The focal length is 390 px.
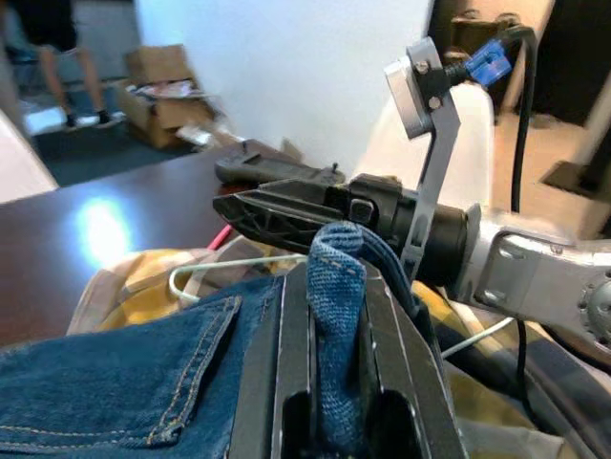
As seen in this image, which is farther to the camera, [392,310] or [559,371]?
[559,371]

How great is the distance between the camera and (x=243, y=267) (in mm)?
381

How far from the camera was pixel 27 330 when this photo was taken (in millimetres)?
368

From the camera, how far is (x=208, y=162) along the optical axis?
2.411 feet

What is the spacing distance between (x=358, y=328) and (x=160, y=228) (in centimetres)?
50.3

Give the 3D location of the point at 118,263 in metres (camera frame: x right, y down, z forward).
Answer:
(-0.187, 0.035, 0.384)

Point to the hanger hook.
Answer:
(239,263)

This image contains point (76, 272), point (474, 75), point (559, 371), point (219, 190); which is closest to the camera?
point (474, 75)

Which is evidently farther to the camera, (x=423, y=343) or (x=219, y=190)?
(x=219, y=190)

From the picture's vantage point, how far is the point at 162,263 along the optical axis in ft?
1.280

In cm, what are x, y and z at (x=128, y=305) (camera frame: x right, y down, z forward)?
(-16.6, 7.2, 35.8)

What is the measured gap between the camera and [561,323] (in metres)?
0.211

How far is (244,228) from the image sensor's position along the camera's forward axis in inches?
8.43

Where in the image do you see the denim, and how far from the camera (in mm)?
(337,286), 76 mm

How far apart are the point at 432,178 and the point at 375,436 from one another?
0.170m

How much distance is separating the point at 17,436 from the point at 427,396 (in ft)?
0.773

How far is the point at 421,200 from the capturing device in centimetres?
21.7

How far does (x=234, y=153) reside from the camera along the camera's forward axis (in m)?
0.762

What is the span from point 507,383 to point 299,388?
318mm
